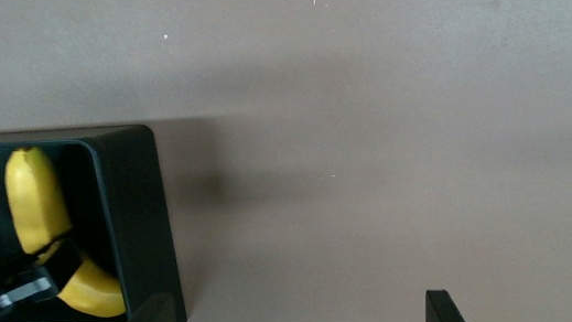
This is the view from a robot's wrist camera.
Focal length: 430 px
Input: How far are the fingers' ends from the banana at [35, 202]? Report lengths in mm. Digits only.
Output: 328
